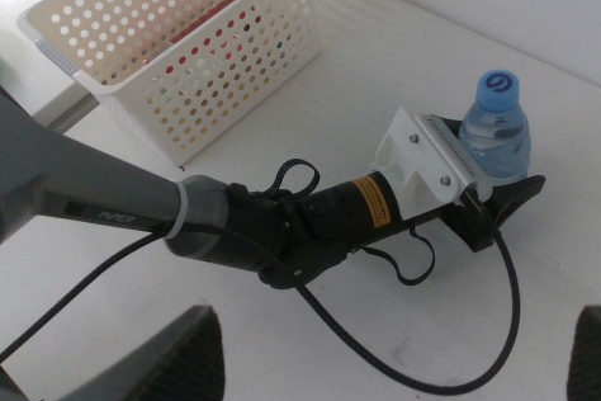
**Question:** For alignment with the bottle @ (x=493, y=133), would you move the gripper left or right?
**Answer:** Right, that's it.

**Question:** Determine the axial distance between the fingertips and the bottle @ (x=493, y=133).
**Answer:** 0.338 m ahead.

